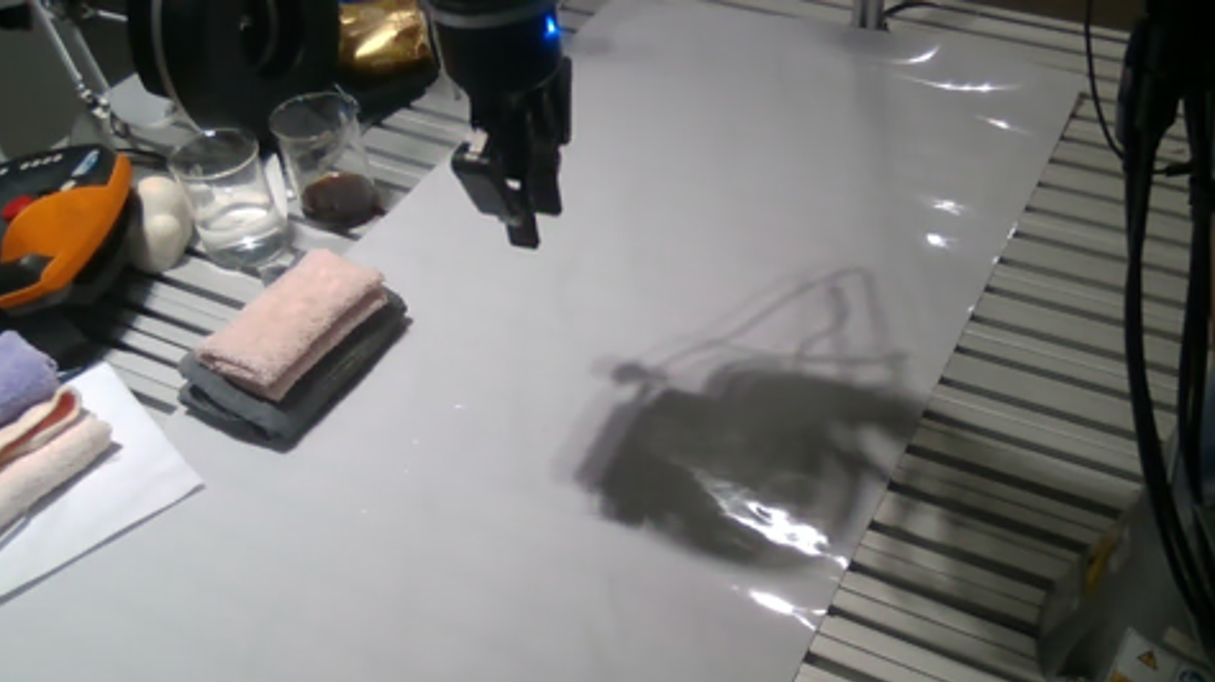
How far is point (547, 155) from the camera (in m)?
0.83
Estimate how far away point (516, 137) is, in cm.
76.4
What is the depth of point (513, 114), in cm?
75.4
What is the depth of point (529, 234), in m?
0.81
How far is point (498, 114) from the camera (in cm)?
73.8
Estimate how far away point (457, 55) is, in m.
0.71
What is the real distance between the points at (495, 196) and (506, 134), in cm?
3.9
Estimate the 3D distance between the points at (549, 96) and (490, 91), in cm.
6.2
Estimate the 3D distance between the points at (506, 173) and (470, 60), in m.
0.09
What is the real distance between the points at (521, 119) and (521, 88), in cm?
3.2
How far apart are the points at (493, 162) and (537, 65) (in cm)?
6.5
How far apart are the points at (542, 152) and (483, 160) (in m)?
0.11
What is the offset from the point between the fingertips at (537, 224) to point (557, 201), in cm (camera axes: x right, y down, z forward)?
1.4, -1.9, 0.9
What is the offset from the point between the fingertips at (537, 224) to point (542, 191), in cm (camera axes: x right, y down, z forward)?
0.3, -2.5, 0.7
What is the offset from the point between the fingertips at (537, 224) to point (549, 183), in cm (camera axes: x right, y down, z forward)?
0.9, -2.9, -0.1
